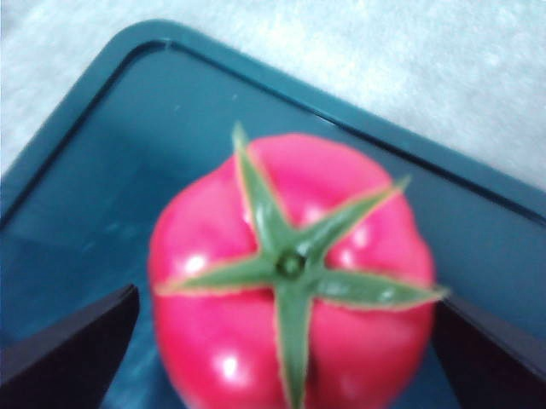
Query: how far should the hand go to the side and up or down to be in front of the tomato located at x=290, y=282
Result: Approximately 0 cm to the right and 3 cm up.
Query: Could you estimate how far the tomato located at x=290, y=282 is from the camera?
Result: Its depth is about 8 cm.
